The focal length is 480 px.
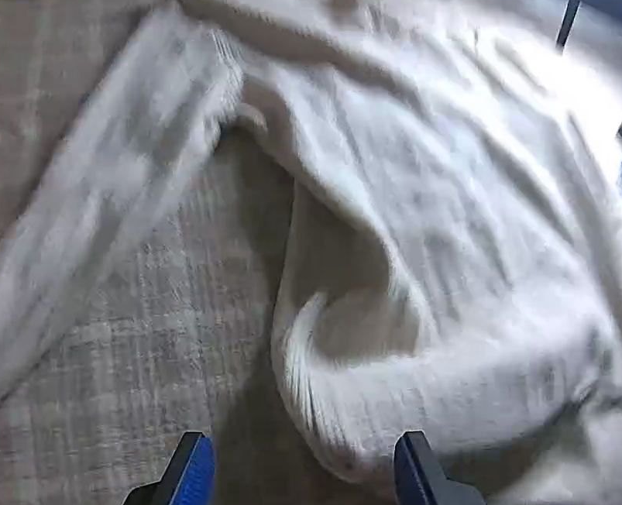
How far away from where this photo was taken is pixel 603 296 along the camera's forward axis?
0.387m

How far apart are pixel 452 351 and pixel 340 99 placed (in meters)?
0.237

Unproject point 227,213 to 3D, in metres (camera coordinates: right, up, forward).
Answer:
(-0.055, 0.027, 0.314)

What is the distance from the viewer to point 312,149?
1.152 ft

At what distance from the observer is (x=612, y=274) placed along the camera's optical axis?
39.6 cm

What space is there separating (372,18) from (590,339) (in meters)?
0.412

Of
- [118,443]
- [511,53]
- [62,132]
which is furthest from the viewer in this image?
[511,53]

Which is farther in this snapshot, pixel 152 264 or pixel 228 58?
pixel 228 58

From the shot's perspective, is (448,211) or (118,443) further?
(448,211)

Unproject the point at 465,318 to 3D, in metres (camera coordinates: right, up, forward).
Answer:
(0.109, -0.045, 0.321)

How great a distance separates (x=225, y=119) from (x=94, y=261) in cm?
15.4

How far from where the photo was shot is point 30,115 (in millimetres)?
313

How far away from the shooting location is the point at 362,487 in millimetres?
247

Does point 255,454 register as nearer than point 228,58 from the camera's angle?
Yes

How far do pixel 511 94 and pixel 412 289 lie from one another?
0.343m

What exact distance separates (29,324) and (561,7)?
0.994 metres

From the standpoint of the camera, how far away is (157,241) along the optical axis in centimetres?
29.0

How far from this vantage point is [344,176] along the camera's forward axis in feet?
1.133

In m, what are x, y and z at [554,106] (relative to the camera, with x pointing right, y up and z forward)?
(0.311, 0.197, 0.538)

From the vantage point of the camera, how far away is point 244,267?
29.8cm

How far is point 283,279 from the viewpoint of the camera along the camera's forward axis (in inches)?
11.78

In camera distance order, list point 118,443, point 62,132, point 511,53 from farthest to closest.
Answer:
point 511,53, point 62,132, point 118,443

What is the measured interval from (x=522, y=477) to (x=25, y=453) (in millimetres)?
311
